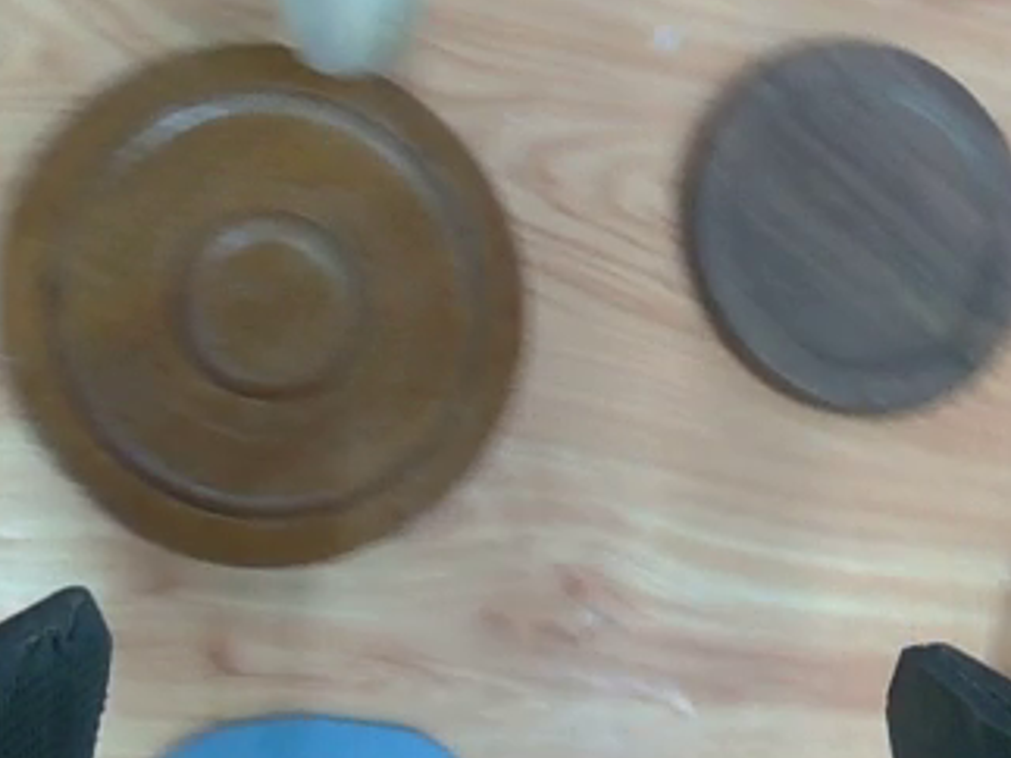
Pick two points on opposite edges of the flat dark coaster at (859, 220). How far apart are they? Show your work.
Actual size ~ 8.9 cm
Edge pixels: (854, 42), (854, 415)
Apparent size = 415 - 42 = 373 px
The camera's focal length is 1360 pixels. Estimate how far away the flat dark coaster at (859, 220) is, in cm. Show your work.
Depth = focal length * actual size / apparent size = 1360 * 8.9 / 373 = 32.5 cm
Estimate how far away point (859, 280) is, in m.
0.317
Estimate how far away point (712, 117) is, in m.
0.316
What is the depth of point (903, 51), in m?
0.325
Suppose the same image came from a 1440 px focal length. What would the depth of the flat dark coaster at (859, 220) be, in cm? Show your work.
Depth = focal length * actual size / apparent size = 1440 * 8.9 / 373 = 34.4 cm
